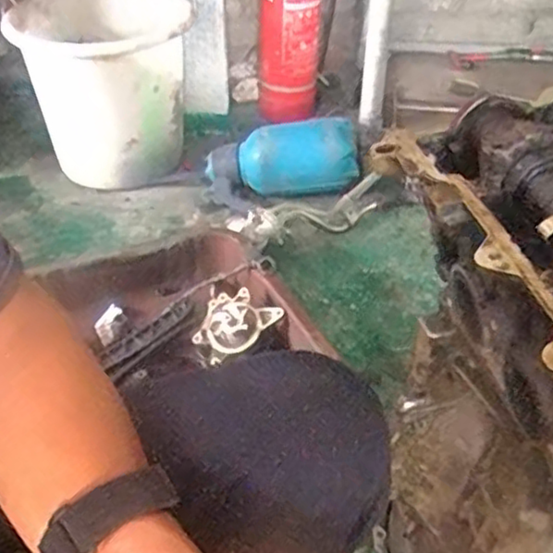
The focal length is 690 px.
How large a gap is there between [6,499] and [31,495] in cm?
2.1

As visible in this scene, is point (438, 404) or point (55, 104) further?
point (55, 104)

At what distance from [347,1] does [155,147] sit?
0.490 meters

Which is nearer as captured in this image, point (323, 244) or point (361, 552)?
point (361, 552)

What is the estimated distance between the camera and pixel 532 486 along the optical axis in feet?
1.537

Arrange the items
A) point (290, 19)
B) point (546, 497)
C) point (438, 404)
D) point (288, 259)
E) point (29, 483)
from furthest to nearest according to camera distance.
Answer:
point (290, 19), point (288, 259), point (438, 404), point (546, 497), point (29, 483)

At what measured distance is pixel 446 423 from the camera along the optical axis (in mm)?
544

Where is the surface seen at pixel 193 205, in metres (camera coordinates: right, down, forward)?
(-0.154, -0.131, 1.270)

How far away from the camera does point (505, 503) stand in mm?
498

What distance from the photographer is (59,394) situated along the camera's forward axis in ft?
1.128

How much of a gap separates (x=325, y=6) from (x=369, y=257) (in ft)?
1.871

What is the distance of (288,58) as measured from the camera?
4.873 feet

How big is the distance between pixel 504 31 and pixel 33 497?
1.545 metres

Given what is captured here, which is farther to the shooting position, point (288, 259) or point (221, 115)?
point (221, 115)

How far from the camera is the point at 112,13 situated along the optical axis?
1.316 meters

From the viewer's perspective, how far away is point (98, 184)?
4.330 ft

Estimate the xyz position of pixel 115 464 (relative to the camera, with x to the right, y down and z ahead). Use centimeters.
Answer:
(-7.7, 9.0, 32.4)

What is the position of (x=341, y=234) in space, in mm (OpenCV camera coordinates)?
(115, -75, 1217)

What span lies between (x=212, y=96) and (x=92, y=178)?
0.315m

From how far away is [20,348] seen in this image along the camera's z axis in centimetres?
35.4

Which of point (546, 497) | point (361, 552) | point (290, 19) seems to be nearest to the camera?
point (546, 497)

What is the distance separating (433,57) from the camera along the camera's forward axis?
4.899ft

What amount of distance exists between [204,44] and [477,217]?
1126mm
